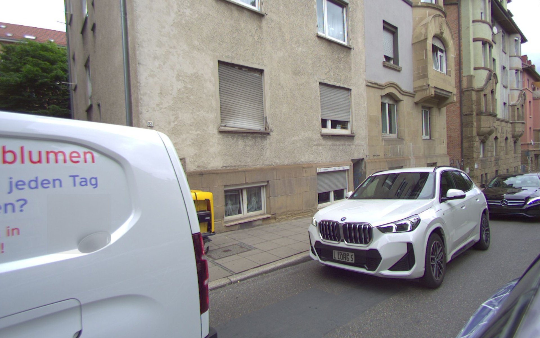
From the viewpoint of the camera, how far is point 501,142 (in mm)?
24572

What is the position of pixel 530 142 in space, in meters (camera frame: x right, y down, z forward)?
(32.26, -2.67, 34.14)

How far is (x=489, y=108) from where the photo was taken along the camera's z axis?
20.3m

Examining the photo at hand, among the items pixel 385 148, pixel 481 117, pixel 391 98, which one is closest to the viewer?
pixel 385 148

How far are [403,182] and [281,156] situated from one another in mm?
3472

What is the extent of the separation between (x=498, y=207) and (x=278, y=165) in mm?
6717

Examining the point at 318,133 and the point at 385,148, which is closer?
the point at 318,133

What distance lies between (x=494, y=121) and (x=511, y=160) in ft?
32.2

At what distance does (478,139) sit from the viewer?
2007 cm

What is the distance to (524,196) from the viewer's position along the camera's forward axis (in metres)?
8.17

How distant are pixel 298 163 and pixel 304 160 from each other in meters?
0.31

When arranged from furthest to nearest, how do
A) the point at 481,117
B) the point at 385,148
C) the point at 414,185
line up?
the point at 481,117 → the point at 385,148 → the point at 414,185

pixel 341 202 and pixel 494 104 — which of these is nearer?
pixel 341 202

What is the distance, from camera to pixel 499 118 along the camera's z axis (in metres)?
23.9

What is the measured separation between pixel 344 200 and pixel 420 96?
452 inches

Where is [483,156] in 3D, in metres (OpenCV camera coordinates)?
(16.35, -0.70, 21.06)

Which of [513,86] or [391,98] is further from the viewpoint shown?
[513,86]

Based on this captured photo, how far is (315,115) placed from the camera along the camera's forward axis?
9145 millimetres

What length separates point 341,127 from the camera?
1026cm

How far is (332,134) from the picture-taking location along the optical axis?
9.68 m

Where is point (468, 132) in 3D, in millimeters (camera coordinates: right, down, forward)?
(14554, -2293, 20095)

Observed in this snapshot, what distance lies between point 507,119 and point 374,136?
75.9ft

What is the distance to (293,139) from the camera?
28.0 ft
